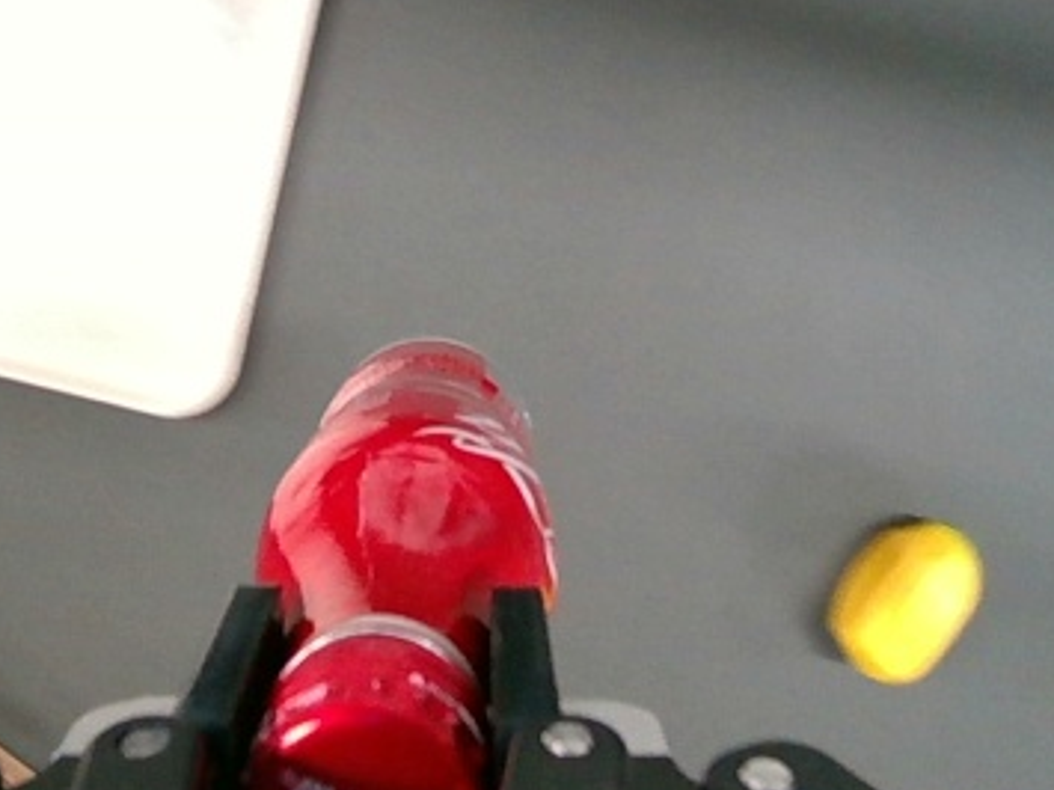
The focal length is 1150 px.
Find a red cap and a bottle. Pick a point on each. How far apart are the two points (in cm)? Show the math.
Red cap: at (372, 749), depth: about 11.7 cm
Bottle: at (411, 509), depth: about 16.3 cm
Gap in the image plane: about 1.5 cm
Depth gap = 16.3 - 11.7 = 4.6 cm
Total distance = sqrt(gap in the image plane^2 + depth gap^2) = sqrt(1.5^2 + 4.6^2) = 4.8 cm
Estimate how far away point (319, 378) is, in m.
0.574
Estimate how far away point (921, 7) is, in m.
0.544
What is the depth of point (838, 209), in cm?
55.8
